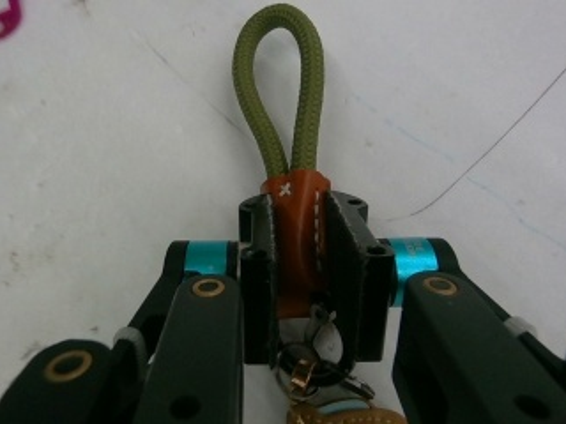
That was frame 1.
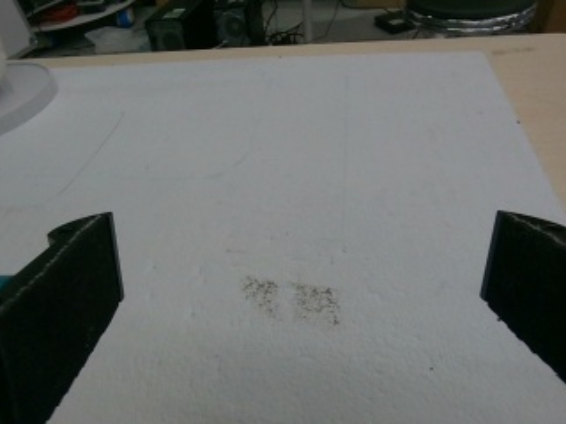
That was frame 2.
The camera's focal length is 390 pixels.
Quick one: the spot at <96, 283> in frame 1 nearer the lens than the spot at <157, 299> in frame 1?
no
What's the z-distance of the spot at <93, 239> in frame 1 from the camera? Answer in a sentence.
In camera coordinates, the spot at <93, 239> in frame 1 has a depth of 0.128 m.
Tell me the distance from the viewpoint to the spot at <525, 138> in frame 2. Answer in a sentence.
Measured from the camera, the spot at <525, 138> in frame 2 is 0.280 m away.
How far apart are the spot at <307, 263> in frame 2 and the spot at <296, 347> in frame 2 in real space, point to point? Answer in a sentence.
The distance separating the spot at <307, 263> in frame 2 and the spot at <296, 347> in frame 2 is roughly 0.048 m.
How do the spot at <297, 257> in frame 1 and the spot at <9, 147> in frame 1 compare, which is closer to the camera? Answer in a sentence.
Comparing the spot at <297, 257> in frame 1 with the spot at <9, 147> in frame 1, the nearer to the camera is the spot at <297, 257> in frame 1.
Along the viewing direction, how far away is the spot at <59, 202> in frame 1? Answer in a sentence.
Judging by eye, the spot at <59, 202> in frame 1 is 0.133 m from the camera.
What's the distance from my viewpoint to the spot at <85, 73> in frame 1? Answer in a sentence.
The camera's distance to the spot at <85, 73> in frame 1 comes out to 0.150 m.
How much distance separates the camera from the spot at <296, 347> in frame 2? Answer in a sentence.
From where the picture was taken, the spot at <296, 347> in frame 2 is about 0.178 m away.
